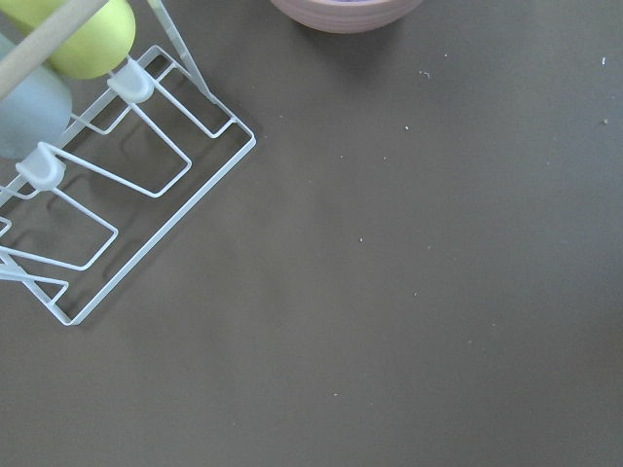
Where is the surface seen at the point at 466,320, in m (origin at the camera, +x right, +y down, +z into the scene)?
(0.131, 0.072, 0.385)

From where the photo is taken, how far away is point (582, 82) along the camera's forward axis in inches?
16.35

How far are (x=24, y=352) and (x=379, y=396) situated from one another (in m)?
0.303

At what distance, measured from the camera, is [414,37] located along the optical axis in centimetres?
42.4

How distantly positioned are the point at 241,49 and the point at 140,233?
195 millimetres

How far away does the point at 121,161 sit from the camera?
1.345 feet

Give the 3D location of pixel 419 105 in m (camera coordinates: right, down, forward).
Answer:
(0.098, -0.120, 0.414)

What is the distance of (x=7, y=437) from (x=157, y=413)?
0.418 ft

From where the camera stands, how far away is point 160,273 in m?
0.394

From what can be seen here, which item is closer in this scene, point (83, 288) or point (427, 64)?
point (83, 288)

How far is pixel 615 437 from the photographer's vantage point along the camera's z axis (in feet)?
1.211

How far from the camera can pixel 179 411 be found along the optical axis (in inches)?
14.84

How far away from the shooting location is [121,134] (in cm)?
41.3

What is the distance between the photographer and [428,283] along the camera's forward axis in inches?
15.35

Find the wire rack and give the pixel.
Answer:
(107, 195)

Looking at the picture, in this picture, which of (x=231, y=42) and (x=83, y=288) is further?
(x=231, y=42)

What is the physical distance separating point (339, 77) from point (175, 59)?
0.154m
